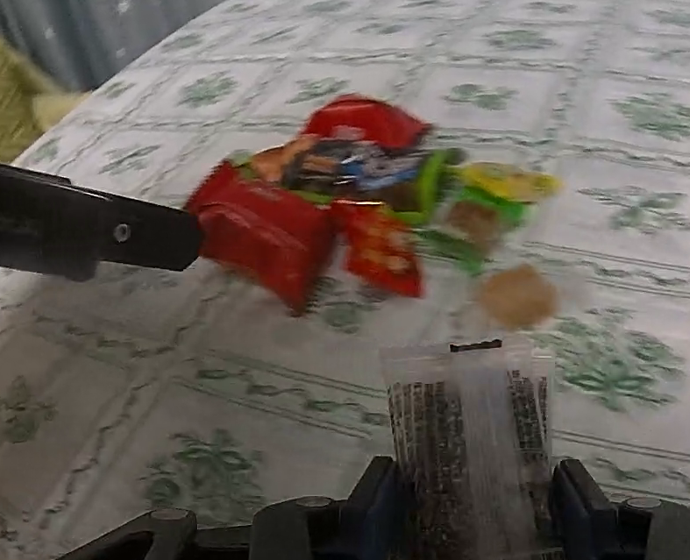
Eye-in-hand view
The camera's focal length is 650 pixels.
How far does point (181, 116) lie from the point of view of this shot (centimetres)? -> 42.0
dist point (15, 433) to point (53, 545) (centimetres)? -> 6.0
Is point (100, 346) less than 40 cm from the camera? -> Yes.
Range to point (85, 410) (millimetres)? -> 231
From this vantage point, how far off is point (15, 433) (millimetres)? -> 229
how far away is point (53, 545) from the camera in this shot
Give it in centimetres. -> 18.6
